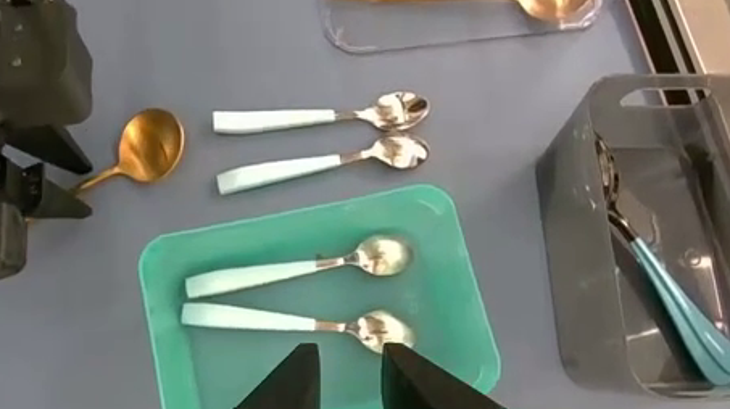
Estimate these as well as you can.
### the move, not forward, that aims the claw at the grey bin located at <695, 148>? Answer in m. A rough figure will do. Return JSON. Positive means right and down.
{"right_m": 0.27, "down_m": -0.01}

### left or right to line up w/ the teal handle? Return JSON.
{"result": "right"}

### Is the tool tip left of the teal bin located at <211, 363>? Return JSON.
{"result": false}

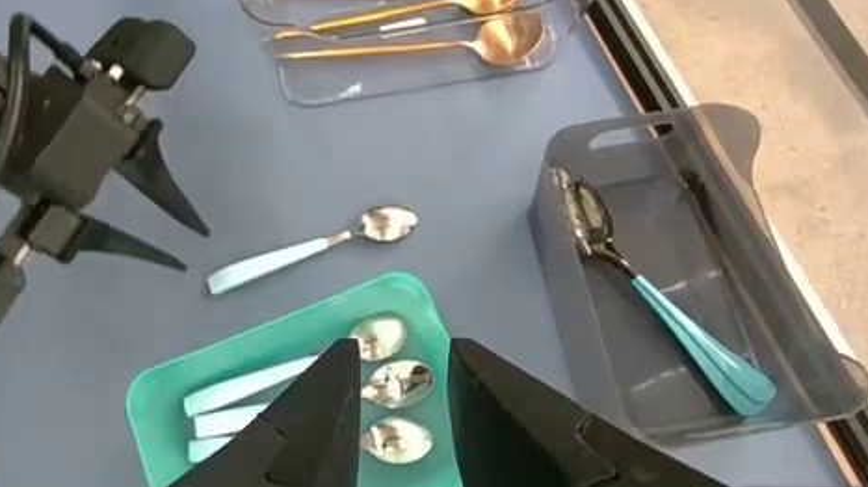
### the move, not forward, that aims the claw at the teal handle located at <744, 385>? Answer in m. A rough figure will do. Return JSON. Positive means right and down.
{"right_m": 0.24, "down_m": 0.15}

